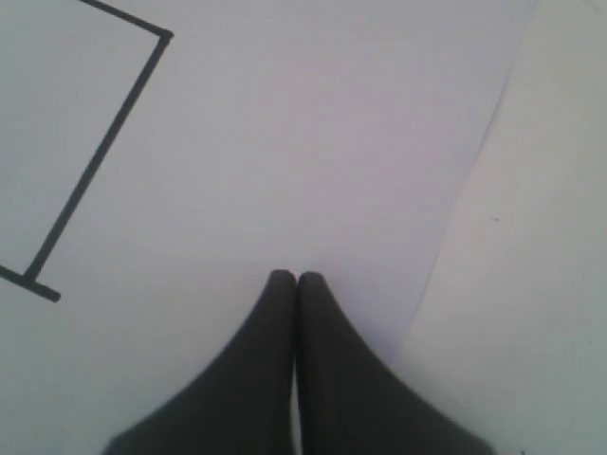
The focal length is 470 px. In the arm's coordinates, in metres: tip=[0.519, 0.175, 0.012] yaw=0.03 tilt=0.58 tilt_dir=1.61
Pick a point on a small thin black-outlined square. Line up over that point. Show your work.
Small thin black-outlined square: at (26, 280)
Going straight down, the gripper lands at: (299, 330)
Offset right in the image ≈ -0.076 m
Offset up in the image ≈ 0.013 m
Image right, in the arm's axes = (cos(yaw), sin(yaw)) = (cos(0.03), sin(0.03)) = (1.000, 0.030)
Image up, in the arm's axes = (-sin(yaw), cos(yaw)) = (-0.030, 1.000)
Move = offset right × image right + offset up × image up = -0.076 × (1.000, 0.030) + 0.013 × (-0.030, 1.000) = (-0.076, 0.011) m
Goal = tip + move = (0.519, 0.175) + (-0.076, 0.011) = (0.443, 0.186) m
Distance to move = √((-0.076)² + 0.011²) = 0.077 m
Lined up before the move (within 0.02 m)? 0.077 ≥ 0.02, so no
